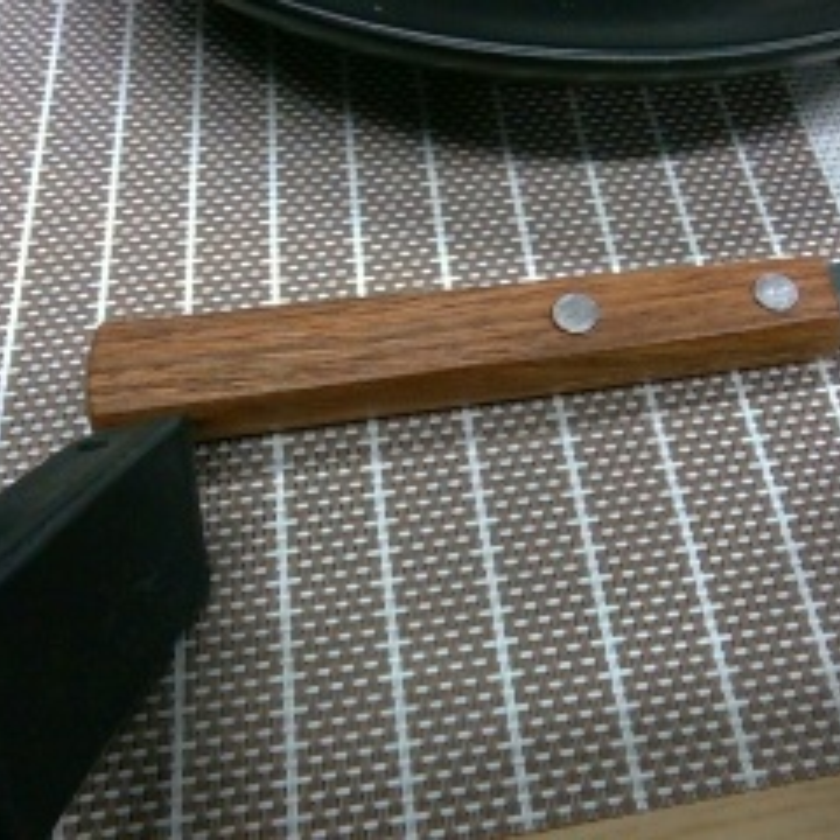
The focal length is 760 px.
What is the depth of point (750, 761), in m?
0.088
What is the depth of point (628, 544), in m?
0.099
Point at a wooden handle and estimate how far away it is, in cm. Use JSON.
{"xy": [295, 365], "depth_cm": 9.6}
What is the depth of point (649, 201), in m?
0.123
